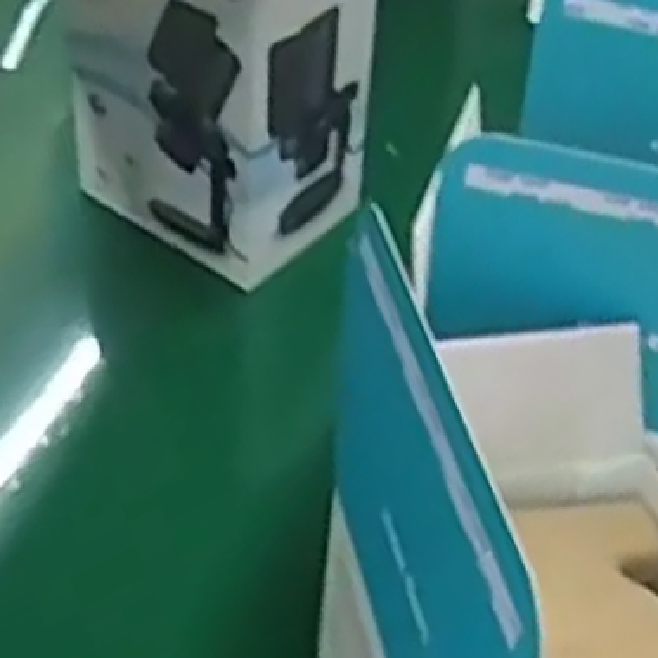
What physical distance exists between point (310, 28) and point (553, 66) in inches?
11.40

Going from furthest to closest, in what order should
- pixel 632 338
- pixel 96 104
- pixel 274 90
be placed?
1. pixel 96 104
2. pixel 274 90
3. pixel 632 338

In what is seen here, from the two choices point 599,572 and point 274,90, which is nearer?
point 599,572

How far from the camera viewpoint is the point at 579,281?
437mm

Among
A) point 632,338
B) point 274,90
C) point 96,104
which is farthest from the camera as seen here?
point 96,104

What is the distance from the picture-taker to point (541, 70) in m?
0.51

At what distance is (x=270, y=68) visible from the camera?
763 millimetres

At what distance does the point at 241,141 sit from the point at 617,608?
1.373 ft

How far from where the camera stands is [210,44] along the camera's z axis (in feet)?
2.50

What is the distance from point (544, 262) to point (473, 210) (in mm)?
32

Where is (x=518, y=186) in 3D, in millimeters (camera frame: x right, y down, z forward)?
(56, -42, 400)

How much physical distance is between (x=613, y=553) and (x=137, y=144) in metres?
0.47

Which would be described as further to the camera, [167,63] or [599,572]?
[167,63]

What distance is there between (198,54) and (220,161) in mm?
69

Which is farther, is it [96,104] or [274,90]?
[96,104]

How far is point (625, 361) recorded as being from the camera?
44.8 centimetres

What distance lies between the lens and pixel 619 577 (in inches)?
18.42

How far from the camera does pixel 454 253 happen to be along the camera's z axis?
17.00 inches

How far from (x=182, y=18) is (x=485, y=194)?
0.40 m

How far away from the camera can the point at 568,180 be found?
395 mm

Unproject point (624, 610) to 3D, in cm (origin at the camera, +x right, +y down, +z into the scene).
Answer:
(9.9, 9.4, 45.9)

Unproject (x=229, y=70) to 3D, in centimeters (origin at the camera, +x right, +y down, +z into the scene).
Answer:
(-5.5, -14.4, 76.6)

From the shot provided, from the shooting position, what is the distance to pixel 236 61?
29.86 inches
